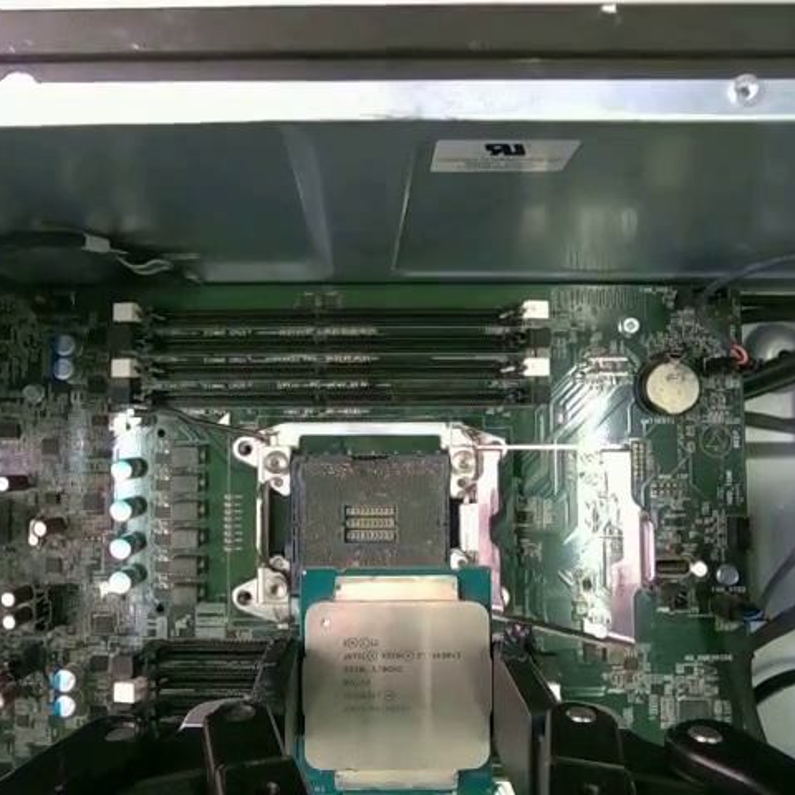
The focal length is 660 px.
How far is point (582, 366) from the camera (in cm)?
25.3
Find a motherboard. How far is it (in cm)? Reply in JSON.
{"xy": [191, 446], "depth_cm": 25.0}
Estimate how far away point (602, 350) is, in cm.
25.3
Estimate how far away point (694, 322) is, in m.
0.254
